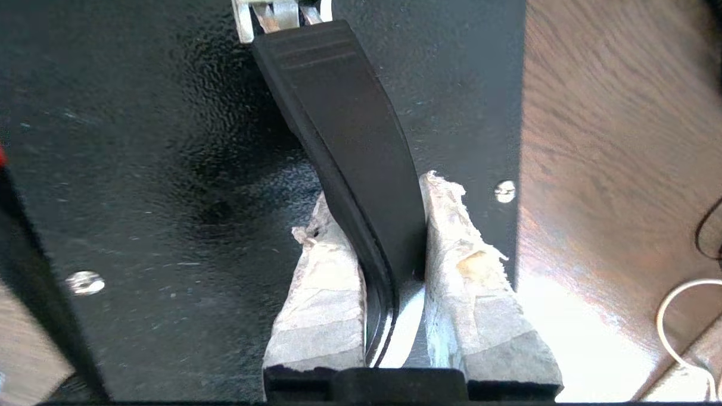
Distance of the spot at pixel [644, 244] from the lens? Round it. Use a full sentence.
Seen from the camera, the spot at pixel [644, 244] lies at a depth of 53 cm.

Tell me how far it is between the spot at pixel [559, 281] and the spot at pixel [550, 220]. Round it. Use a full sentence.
The distance separating the spot at pixel [559, 281] and the spot at pixel [550, 220] is roughly 10 cm.

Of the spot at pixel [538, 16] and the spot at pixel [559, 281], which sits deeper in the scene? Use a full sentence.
In terms of distance to the camera, between the spot at pixel [538, 16] and the spot at pixel [559, 281] the larger belongs to the spot at pixel [559, 281].

